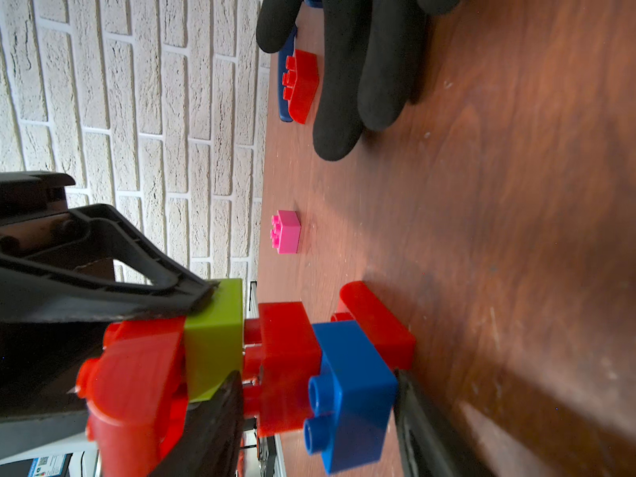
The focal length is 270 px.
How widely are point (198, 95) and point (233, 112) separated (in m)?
0.07

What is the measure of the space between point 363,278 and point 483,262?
0.228 feet

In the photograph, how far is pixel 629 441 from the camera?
4.7 cm

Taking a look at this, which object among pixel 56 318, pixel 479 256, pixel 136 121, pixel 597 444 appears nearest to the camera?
pixel 597 444

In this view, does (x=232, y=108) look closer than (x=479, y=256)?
No

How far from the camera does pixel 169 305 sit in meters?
0.10

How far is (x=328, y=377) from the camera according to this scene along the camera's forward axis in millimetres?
84

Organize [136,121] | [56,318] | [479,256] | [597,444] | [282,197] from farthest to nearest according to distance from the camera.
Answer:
1. [136,121]
2. [282,197]
3. [56,318]
4. [479,256]
5. [597,444]

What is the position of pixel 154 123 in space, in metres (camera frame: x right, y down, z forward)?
(-0.328, -0.216, 0.541)

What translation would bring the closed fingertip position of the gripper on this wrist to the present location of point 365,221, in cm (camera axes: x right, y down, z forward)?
(2.2, -5.7, 3.8)

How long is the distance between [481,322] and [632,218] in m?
0.04

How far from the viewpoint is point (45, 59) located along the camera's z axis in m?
0.46

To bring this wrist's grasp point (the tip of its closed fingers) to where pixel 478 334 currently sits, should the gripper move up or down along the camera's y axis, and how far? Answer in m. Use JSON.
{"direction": "up", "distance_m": 0.024}

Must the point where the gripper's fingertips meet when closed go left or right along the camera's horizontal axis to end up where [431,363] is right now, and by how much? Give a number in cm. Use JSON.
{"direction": "right", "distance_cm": 3.7}

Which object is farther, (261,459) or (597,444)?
(261,459)

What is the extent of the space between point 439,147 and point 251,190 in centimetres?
59.5

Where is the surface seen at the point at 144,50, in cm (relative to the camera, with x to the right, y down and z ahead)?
(-32.2, -32.6, 49.8)

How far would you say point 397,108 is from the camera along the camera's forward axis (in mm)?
95

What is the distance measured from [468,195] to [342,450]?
8.1cm

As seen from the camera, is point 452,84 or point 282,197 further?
point 282,197

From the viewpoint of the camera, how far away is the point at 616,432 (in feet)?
0.16

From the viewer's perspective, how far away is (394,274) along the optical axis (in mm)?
111

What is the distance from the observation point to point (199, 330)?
9.6 cm

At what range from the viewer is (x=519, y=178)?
6.4cm

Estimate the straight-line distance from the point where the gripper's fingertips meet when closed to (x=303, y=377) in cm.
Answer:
1.1

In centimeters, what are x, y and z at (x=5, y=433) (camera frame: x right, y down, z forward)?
(-12.0, 7.0, 10.6)

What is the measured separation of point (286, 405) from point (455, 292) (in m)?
0.06
